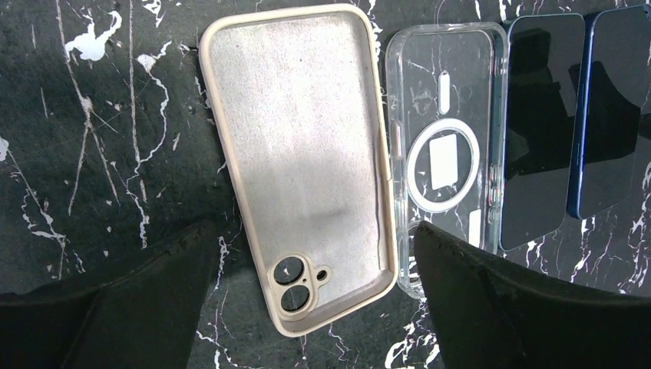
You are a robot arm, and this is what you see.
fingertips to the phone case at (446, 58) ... 4.6 in
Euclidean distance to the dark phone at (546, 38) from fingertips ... 7.2 in
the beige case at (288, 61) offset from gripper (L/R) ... Left: 0.4 in
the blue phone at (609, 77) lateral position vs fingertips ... Right: 8.3 in
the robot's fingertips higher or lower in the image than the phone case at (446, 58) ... Lower
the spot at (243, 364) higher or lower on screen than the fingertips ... Lower
